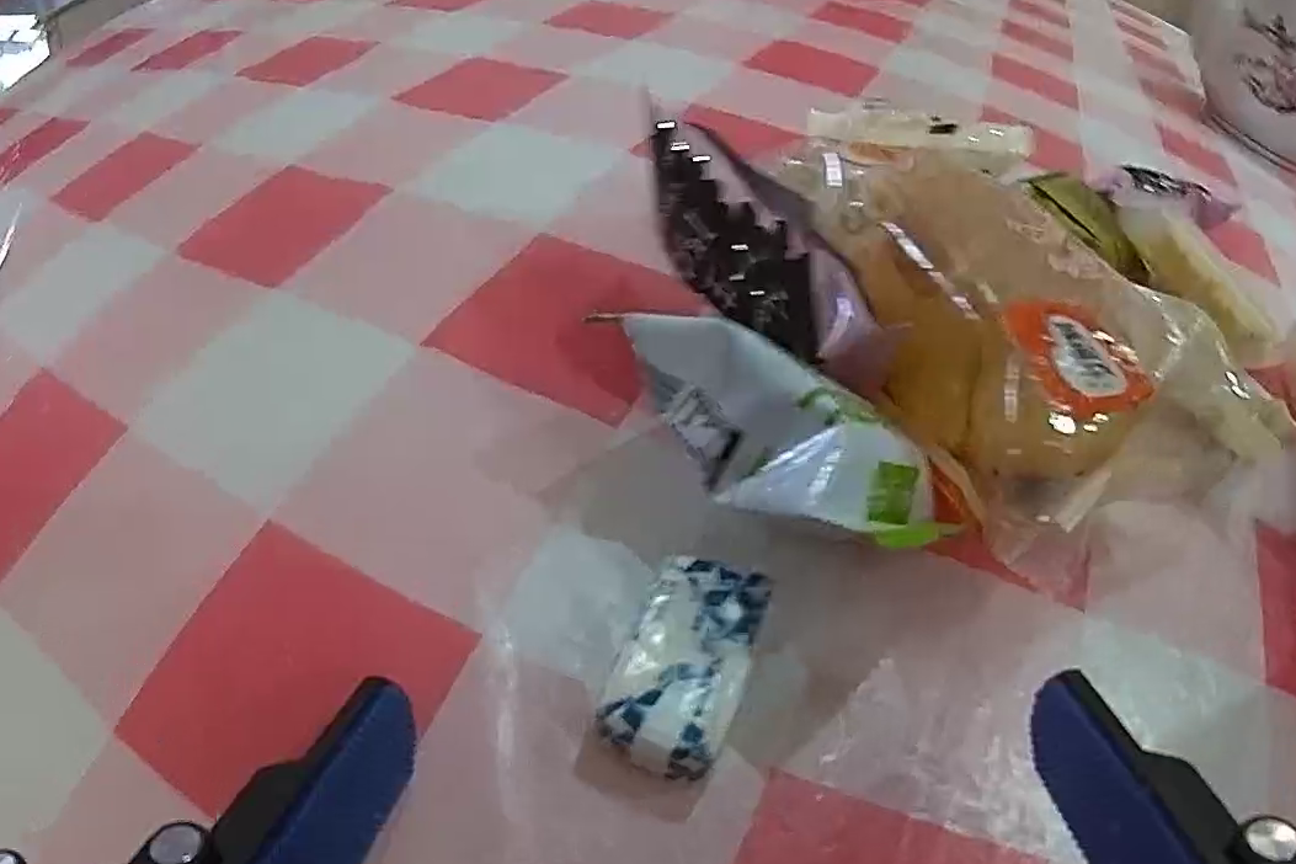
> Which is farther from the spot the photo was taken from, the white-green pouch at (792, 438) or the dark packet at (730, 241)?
dark packet
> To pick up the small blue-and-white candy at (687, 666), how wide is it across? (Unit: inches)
0.8
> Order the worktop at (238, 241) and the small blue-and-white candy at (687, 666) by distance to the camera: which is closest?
small blue-and-white candy
